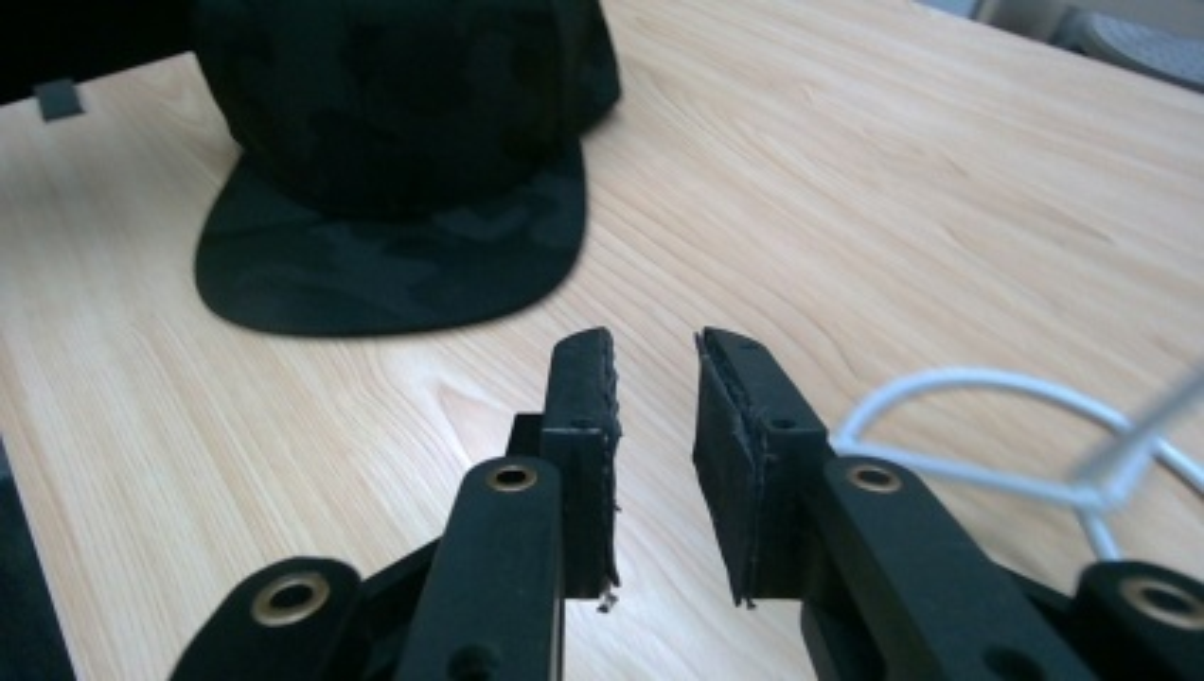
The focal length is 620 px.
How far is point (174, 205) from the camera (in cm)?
30.3
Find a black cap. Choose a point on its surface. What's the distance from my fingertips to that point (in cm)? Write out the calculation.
Where the fingertips would meet: at (649, 376), depth ≈ 11.2 cm
Black cap: at (396, 225), depth ≈ 29.0 cm
Forward = object depth - fingertip depth = 29.0 - 11.2 = 17.8 cm
Right of the fingertips ≈ -10.5 cm
Down from the fingertips ≈ -6.0 cm
Straight-line distance = √(forward² + right² + down²) = √(17.8² + (-10.5)² + (-6.0)²) = 21.5 cm
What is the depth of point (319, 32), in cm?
23.9
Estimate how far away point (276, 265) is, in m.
0.27
